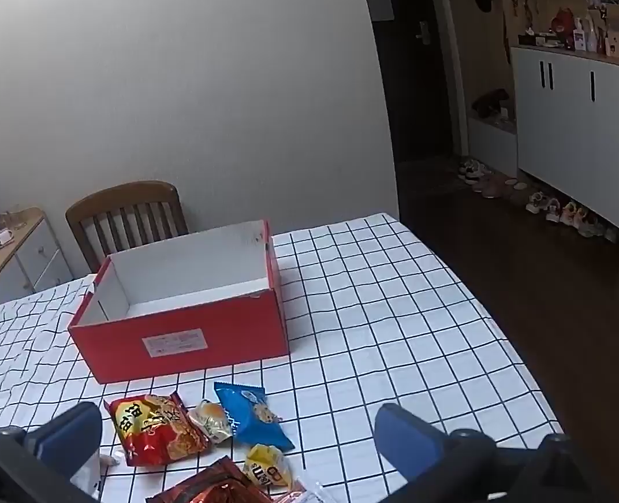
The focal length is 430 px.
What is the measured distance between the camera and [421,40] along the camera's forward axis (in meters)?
2.940

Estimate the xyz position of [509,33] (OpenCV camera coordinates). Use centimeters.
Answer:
(127.4, -136.4, 221.7)

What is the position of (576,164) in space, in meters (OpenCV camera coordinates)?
(1.498, -0.519, 2.028)

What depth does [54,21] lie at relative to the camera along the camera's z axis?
1.089m

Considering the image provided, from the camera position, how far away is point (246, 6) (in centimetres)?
123.3

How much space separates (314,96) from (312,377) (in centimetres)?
113.8

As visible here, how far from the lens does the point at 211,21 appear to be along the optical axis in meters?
1.230

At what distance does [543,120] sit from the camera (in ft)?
7.222

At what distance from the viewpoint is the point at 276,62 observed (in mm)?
1338

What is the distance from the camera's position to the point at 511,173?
2.701 metres

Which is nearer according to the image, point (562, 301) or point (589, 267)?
point (562, 301)

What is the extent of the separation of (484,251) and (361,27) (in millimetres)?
1318

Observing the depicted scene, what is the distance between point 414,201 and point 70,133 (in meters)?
2.127

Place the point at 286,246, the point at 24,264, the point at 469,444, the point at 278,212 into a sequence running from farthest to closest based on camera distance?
the point at 278,212 → the point at 24,264 → the point at 286,246 → the point at 469,444

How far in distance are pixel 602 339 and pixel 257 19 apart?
5.730 ft

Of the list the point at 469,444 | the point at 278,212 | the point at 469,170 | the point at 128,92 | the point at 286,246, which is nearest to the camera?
the point at 469,444

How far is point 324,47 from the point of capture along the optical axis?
4.425 feet

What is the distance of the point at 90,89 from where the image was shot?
48.33 inches

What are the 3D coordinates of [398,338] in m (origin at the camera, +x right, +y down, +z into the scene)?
(0.121, 0.113, 0.557)

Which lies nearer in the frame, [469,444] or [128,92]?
[469,444]

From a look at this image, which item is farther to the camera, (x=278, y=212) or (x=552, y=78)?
(x=552, y=78)

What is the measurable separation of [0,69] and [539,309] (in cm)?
229.0

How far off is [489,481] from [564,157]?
101.14 inches
